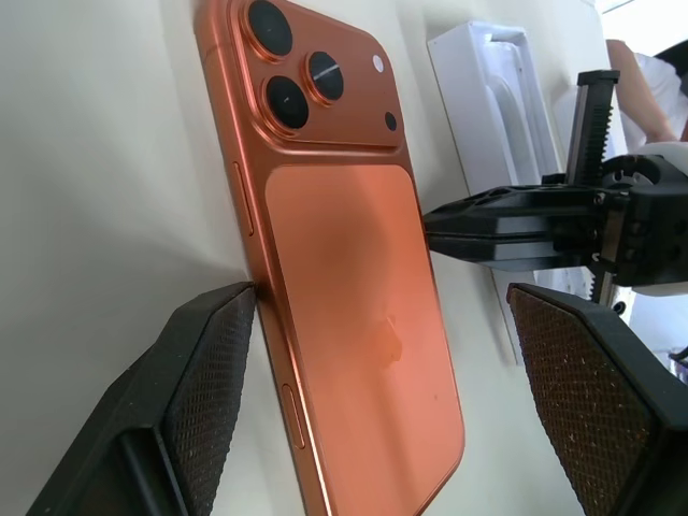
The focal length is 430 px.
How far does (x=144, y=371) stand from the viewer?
2.52 inches

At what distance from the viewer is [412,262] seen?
5.61 inches

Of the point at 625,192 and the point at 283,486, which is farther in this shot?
the point at 625,192

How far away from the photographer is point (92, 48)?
8.6cm

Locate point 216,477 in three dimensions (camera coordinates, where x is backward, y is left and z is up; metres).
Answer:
(-0.074, 0.023, -0.038)

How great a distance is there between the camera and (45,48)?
0.262 ft

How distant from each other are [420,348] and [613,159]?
0.120m

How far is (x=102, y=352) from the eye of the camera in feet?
0.262

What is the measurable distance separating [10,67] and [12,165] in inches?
0.72

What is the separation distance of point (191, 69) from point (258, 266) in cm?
5.1

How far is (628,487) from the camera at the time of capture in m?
0.060

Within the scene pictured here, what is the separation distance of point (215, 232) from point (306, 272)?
0.024 m

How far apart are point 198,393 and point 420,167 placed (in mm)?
145

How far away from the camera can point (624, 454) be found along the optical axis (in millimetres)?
61

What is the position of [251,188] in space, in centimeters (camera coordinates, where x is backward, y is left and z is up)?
(-9.8, 2.2, 1.6)

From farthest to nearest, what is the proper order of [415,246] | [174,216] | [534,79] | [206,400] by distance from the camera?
[534,79], [415,246], [174,216], [206,400]

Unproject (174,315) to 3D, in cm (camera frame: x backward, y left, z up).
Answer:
(-8.0, 3.3, -1.1)

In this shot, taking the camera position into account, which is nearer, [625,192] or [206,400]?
[206,400]

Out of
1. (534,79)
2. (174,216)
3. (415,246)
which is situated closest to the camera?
(174,216)

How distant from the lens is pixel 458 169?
213 mm

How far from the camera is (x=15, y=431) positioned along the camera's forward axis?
0.230ft

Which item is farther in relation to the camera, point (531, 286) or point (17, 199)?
point (531, 286)
